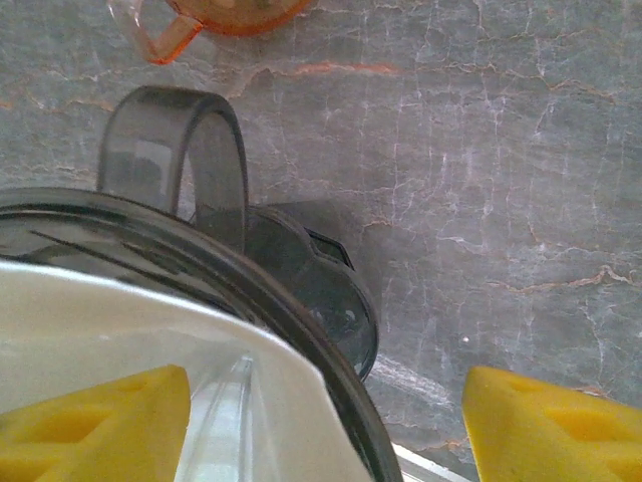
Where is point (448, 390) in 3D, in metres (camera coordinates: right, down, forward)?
(0.071, 0.087, 0.224)

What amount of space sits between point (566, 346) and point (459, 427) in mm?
75

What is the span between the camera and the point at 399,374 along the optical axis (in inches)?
8.93

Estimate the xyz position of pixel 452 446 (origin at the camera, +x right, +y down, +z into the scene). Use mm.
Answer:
(75, 122, 227)

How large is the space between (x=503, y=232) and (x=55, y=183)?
0.883 feet

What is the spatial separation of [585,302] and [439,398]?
3.74 inches

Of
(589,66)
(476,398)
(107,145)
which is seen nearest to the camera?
(107,145)

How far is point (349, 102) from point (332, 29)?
0.04 meters

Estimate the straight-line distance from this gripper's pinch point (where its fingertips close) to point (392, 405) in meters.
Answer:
0.15

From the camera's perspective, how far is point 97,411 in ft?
0.23

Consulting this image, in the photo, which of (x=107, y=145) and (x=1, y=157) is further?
(x=1, y=157)

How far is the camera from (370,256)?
0.22 metres

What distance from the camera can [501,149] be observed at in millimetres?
206

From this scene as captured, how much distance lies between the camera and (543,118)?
20.2 centimetres

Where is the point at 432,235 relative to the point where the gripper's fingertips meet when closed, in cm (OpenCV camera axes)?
(5.9, -3.6, 12.3)

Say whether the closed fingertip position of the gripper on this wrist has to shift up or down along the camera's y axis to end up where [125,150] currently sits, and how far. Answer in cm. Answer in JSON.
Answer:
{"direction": "up", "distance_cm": 4.9}

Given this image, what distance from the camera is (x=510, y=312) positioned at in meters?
0.21

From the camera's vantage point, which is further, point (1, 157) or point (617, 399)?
point (1, 157)

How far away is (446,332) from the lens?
0.724 ft

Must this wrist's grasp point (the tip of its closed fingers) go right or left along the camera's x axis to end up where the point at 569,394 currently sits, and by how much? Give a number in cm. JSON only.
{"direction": "right", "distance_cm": 4.7}

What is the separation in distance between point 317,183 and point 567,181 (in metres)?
0.13

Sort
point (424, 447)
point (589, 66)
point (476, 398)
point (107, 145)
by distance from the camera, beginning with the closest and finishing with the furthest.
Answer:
point (107, 145), point (476, 398), point (589, 66), point (424, 447)

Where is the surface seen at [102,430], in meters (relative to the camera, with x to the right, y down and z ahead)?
(-0.036, 0.031, 0.063)

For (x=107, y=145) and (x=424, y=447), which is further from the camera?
(x=424, y=447)

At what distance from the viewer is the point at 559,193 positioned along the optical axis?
0.20 metres

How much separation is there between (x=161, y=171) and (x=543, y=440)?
0.242 feet

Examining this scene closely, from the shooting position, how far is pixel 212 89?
0.22 m
